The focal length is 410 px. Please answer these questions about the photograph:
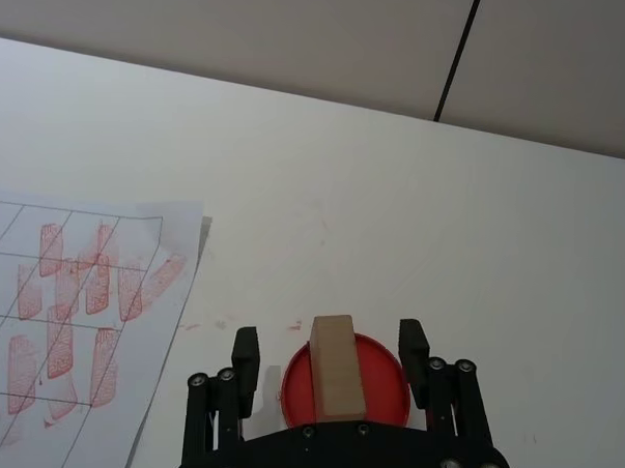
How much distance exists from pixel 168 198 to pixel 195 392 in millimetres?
168

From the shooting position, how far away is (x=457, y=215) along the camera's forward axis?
288 mm

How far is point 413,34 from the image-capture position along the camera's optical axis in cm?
33.3

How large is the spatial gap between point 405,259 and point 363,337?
2.81 inches

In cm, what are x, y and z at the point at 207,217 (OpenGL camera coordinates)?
(-7.0, 1.1, -27.4)

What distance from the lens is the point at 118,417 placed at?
0.20 m

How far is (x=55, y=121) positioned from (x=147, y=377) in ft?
0.74

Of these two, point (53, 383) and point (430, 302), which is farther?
point (430, 302)

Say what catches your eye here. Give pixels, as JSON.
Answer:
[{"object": "stamp", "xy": [335, 370]}]

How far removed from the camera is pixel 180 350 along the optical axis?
0.22 meters

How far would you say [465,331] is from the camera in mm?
238

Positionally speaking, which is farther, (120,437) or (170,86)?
(170,86)

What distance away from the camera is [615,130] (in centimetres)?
35.2

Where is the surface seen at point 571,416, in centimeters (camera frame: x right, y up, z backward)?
(13.8, -9.8, -21.2)

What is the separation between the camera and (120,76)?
36.3 centimetres

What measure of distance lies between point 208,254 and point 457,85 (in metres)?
0.26

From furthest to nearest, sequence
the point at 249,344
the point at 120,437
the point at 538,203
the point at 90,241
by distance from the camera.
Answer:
the point at 538,203 → the point at 90,241 → the point at 120,437 → the point at 249,344

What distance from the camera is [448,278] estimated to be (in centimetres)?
25.8
